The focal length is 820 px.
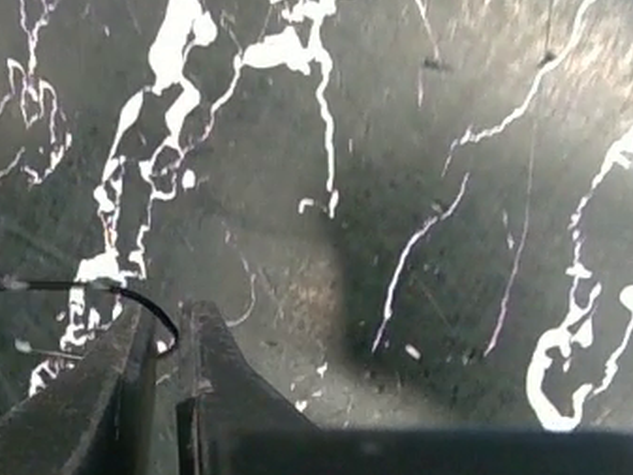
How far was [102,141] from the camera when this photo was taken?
9.50 inches

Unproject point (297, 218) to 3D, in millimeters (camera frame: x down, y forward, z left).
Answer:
(-5, 231, 6)

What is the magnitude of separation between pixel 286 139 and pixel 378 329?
2.31 inches

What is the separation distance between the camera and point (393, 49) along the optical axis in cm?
22.2

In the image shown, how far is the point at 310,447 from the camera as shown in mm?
34

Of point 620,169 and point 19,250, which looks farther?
point 19,250

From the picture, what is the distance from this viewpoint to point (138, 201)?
241 millimetres

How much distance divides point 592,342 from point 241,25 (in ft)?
0.415

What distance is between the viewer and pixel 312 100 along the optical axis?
22.7cm

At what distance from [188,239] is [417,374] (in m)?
0.075

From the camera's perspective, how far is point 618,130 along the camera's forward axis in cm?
21.3

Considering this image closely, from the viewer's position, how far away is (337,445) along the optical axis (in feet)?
0.112

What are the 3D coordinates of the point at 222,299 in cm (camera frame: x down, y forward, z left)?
(1.8, 23.9, 2.8)

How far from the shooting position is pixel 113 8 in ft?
0.775

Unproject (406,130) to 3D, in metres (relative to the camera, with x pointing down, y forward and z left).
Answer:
(-0.029, 0.223, -0.023)

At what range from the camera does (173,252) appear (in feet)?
0.788

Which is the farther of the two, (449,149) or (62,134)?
(62,134)

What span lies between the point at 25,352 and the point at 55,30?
10.3 cm

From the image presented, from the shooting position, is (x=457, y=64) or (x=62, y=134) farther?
(x=62, y=134)

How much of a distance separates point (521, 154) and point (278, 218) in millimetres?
67
